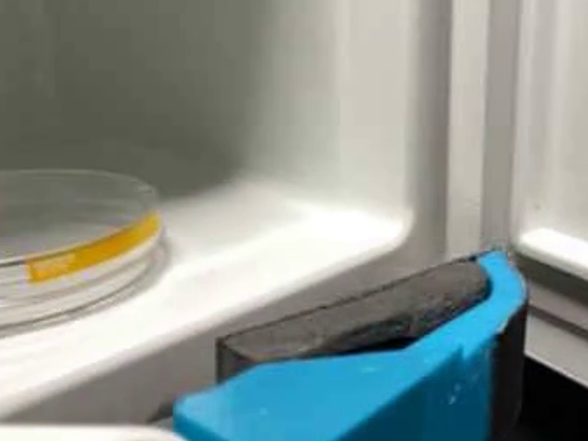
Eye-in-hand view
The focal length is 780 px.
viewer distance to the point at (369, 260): 26.8 centimeters
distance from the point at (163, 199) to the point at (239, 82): 5.8 centimeters
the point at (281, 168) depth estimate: 32.1 centimeters
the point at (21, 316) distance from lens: 22.6 centimeters
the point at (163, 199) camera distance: 33.2 centimeters
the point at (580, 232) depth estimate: 22.7 centimeters
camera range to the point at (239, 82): 33.0 centimeters
